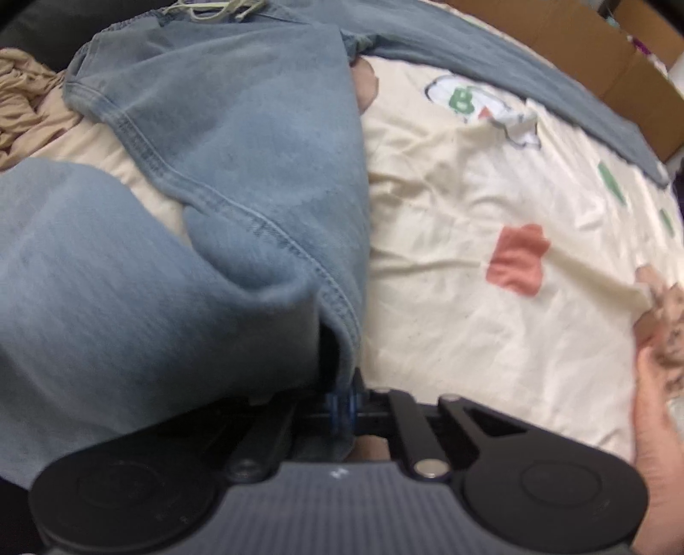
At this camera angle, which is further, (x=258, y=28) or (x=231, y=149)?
(x=258, y=28)

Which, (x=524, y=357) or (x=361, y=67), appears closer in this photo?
(x=524, y=357)

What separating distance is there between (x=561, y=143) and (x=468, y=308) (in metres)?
0.321

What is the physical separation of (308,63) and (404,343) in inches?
10.10

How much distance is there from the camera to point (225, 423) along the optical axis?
74 mm

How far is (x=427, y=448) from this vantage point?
62mm

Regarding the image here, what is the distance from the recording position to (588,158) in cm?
31.1

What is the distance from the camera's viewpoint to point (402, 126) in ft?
0.769

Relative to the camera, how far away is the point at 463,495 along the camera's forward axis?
0.151ft

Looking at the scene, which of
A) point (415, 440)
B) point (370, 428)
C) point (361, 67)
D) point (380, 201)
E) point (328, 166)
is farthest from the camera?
point (361, 67)

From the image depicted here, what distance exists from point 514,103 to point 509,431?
404 millimetres

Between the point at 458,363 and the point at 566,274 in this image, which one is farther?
the point at 566,274

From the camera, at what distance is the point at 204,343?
0.074 meters

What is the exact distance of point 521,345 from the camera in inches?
7.16

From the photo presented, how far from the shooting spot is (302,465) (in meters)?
0.057

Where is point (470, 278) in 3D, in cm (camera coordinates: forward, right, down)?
(19.3, 8.8, -0.6)

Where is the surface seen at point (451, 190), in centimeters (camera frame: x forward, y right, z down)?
(21.6, 8.7, -7.3)

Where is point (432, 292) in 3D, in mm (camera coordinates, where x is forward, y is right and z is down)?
(185, 59, 3)

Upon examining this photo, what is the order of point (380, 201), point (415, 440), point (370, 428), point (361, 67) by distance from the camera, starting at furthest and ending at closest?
1. point (361, 67)
2. point (380, 201)
3. point (370, 428)
4. point (415, 440)

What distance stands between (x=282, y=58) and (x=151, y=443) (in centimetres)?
30.7

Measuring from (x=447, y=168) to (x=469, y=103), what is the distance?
0.134m

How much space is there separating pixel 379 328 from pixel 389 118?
18.1 cm

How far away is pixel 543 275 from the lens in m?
0.203
